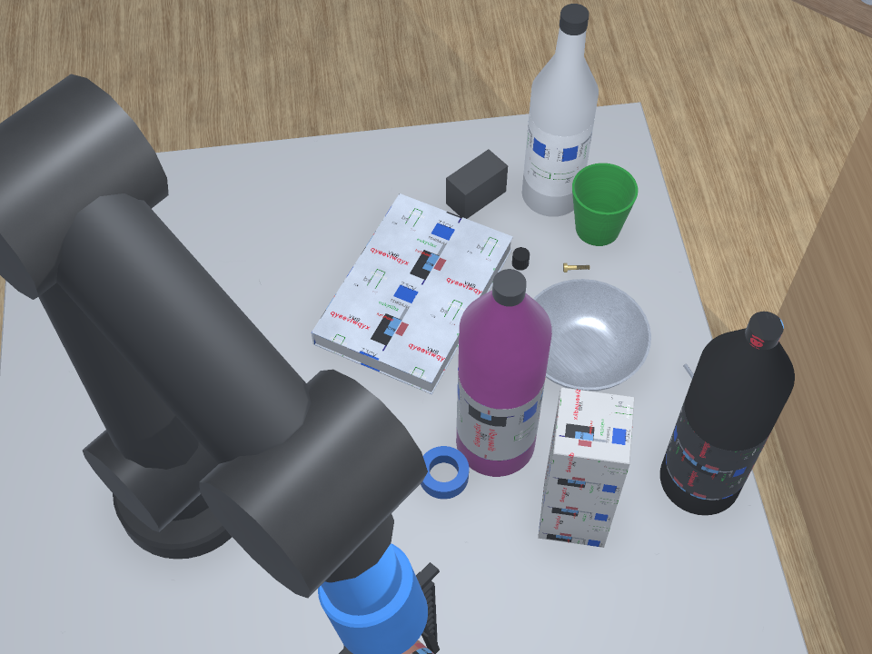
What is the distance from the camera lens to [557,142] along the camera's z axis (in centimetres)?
137.9

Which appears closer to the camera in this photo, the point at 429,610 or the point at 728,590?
the point at 429,610

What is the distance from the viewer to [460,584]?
124.4 centimetres

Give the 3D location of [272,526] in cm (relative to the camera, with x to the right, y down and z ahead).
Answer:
(-10.6, 13.0, 78.2)

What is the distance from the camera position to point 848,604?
1.976 metres

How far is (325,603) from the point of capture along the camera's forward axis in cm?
95.6

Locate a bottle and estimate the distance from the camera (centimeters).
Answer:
(560, 120), 134.8 centimeters

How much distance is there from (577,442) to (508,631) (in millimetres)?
239

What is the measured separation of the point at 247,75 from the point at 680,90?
3.194ft

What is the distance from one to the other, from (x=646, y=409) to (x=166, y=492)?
0.539 m

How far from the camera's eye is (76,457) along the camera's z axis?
1322mm

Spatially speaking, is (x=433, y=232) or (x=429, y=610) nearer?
(x=429, y=610)

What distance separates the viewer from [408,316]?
1.388 meters

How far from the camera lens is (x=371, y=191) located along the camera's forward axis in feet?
4.986

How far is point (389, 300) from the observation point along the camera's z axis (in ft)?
4.592

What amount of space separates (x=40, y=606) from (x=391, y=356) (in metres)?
0.454

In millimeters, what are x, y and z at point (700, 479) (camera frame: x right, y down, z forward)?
(268, 154, 1217)

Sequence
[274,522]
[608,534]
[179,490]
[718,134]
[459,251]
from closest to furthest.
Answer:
[274,522]
[179,490]
[608,534]
[459,251]
[718,134]
